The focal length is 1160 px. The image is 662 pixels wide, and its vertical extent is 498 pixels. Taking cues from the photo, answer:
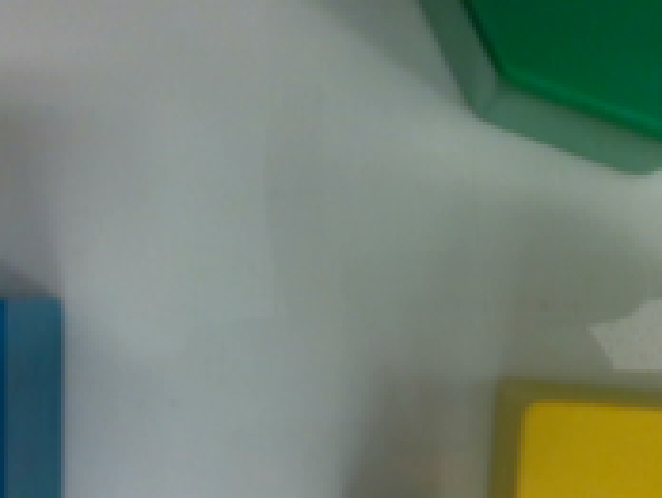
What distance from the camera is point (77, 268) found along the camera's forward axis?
0.154 m

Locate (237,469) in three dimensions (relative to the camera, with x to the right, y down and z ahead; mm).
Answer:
(-12, 29, 153)

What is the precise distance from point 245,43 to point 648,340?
0.216 feet

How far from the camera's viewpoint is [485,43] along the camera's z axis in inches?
4.88

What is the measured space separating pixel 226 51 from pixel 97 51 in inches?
0.65

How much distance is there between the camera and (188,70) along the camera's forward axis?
154 mm

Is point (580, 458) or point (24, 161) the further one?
point (24, 161)

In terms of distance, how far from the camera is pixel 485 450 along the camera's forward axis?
152 mm

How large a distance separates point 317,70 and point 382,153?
0.014 metres

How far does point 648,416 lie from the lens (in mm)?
123

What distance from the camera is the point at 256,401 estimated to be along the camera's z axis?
153 mm

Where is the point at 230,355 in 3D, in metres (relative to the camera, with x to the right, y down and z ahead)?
(-0.013, 0.014, 0.153)

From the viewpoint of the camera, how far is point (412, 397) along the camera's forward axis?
152 millimetres

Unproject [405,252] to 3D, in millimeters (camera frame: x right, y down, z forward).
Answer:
(10, 0, 153)

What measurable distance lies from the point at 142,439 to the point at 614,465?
0.205 ft

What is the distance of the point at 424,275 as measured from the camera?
15.3cm

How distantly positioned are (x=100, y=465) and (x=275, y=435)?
0.023 m

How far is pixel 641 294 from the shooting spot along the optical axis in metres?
0.152

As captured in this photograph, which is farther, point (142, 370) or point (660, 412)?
point (142, 370)

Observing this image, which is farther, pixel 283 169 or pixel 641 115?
pixel 283 169

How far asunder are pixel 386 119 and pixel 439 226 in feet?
0.051
